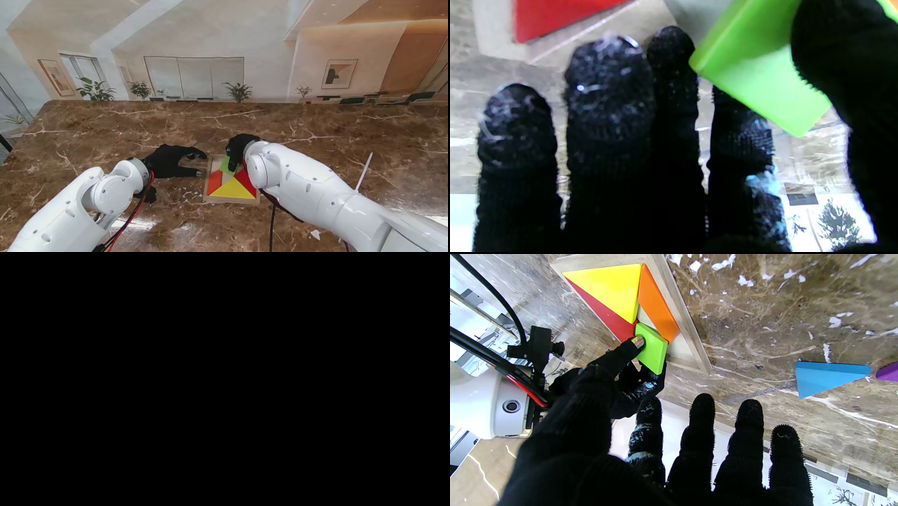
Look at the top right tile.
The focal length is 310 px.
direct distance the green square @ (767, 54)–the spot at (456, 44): 11.6 cm
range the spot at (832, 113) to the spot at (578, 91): 17.9 cm
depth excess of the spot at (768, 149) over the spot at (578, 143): 3.7 cm
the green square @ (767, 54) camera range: 9.3 cm
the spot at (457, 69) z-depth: 12.6 cm
